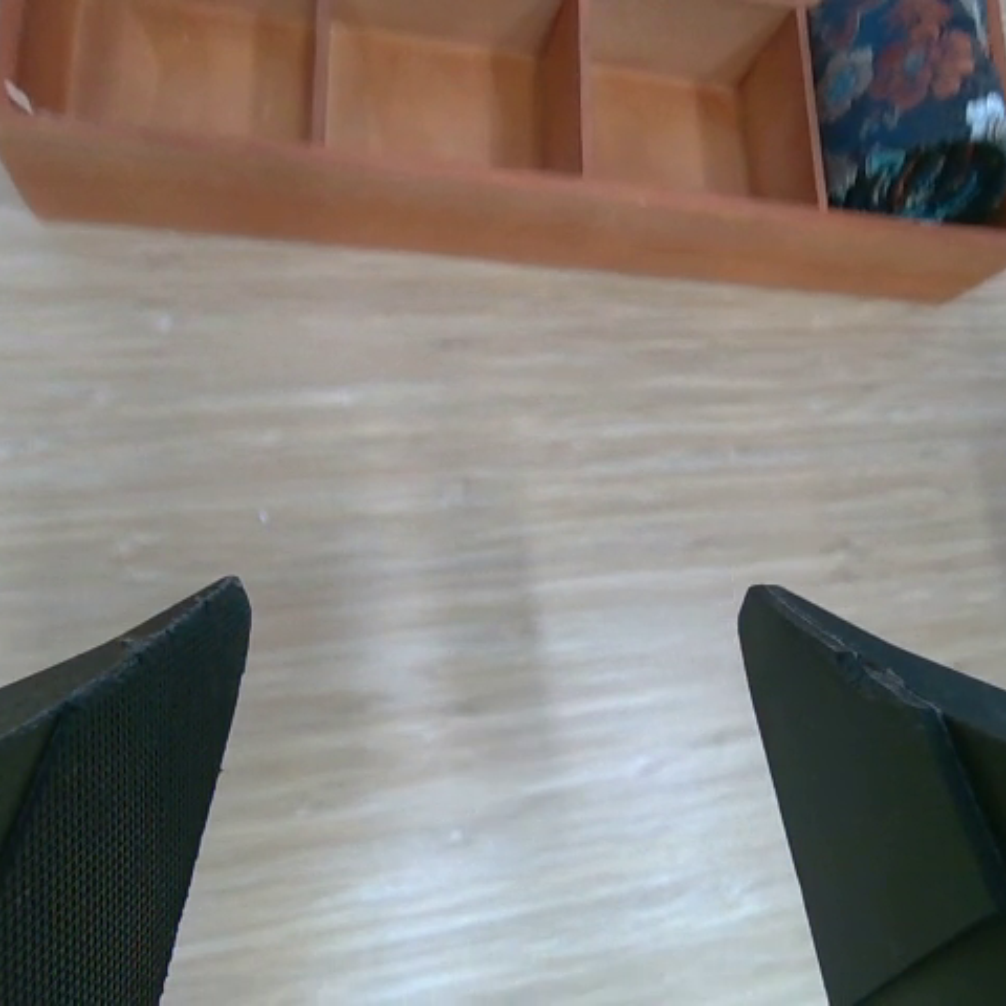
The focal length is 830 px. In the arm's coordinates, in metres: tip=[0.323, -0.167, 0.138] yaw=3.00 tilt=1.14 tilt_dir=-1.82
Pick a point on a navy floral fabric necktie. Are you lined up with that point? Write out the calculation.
Navy floral fabric necktie: at (921, 145)
Spot straight below the gripper: (416, 656)
Error right in the picture ≈ 0.150 m
Error up in the picture ≈ 0.162 m
Picture right, in the arm's axes = (cos(yaw), sin(yaw)) = (cos(3.00), sin(3.00)) = (-0.990, 0.141)
Picture up, in the arm's axes = (-sin(yaw), cos(yaw)) = (-0.141, -0.990)
Move = error right × picture right + error up × picture up = 0.150 × (-0.990, 0.141) + 0.162 × (-0.141, -0.990) = (-0.171, -0.139) m
Target = tip + move = (0.323, -0.167) + (-0.171, -0.139) = (0.152, -0.306) m
Length of the move = √((-0.171)² + (-0.139)²) = 0.220 m
Lined up (within 0.02 m)? 0.220 ≥ 0.02, so no
